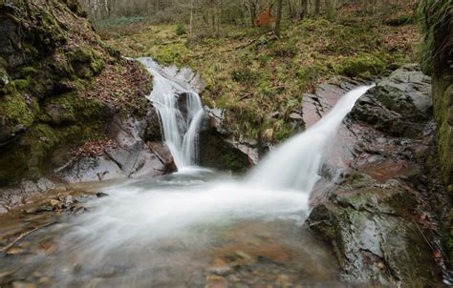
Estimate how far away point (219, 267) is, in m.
3.932
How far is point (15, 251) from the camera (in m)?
4.223
